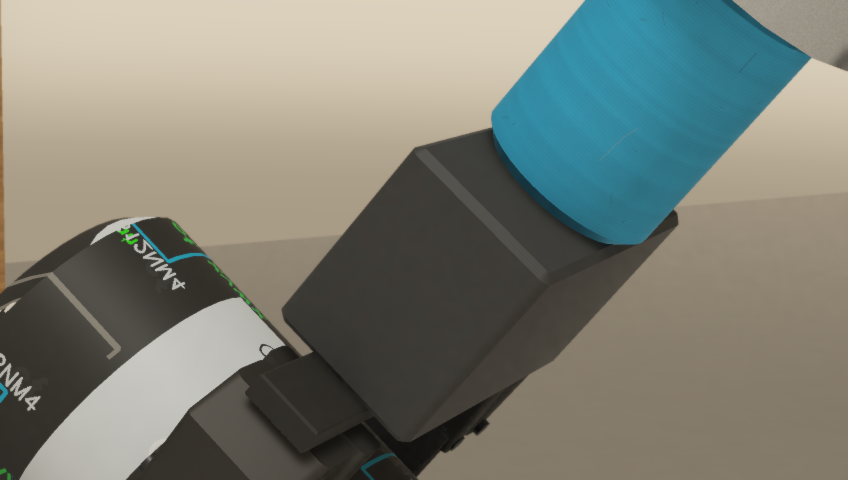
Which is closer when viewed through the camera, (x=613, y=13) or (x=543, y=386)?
(x=613, y=13)

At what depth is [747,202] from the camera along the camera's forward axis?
5.474 meters

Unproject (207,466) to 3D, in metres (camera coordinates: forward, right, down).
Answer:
(0.378, -0.041, 0.043)

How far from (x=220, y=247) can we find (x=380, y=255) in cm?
436.8

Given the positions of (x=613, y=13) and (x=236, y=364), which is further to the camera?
(x=236, y=364)

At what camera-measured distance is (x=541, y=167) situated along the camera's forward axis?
387 millimetres

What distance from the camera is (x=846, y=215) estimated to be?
533.5 centimetres

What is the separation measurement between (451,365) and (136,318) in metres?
0.086

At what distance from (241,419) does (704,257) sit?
4.452 metres

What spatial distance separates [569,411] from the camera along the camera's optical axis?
351.2cm

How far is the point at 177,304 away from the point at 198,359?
0.014 metres

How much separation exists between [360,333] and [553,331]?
52mm

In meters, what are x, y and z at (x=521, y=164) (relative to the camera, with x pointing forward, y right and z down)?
(0.389, 0.019, -0.015)

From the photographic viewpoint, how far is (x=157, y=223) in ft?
1.492

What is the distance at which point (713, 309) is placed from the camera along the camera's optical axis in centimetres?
427.2

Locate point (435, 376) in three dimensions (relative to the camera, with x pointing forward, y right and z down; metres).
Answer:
(0.381, 0.002, 0.026)

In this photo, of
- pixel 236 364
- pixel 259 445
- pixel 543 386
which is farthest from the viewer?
pixel 543 386

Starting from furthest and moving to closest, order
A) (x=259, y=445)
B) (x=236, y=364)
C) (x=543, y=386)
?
(x=543, y=386), (x=236, y=364), (x=259, y=445)

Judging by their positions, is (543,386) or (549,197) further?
(543,386)

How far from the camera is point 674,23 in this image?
1.216 ft

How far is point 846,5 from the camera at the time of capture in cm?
35.9

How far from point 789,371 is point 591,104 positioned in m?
3.505

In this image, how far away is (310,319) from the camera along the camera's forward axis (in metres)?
0.391
